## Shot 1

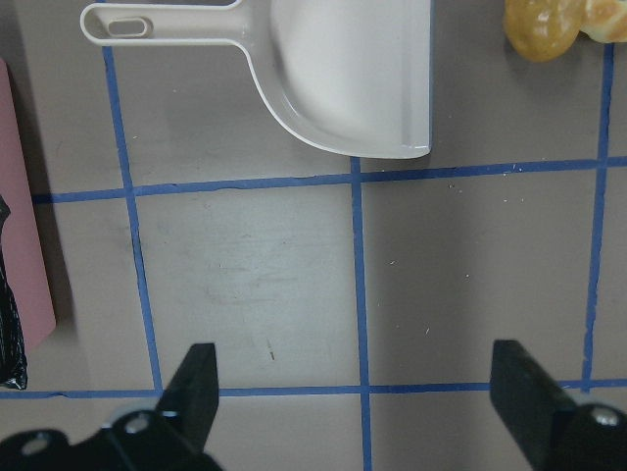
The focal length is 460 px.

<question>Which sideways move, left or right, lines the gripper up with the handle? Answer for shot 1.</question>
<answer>Left.</answer>
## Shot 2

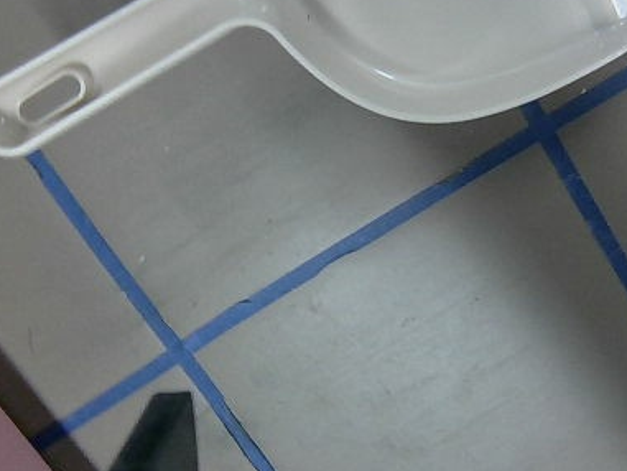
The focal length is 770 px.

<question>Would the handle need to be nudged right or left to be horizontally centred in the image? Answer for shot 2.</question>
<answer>Right.</answer>
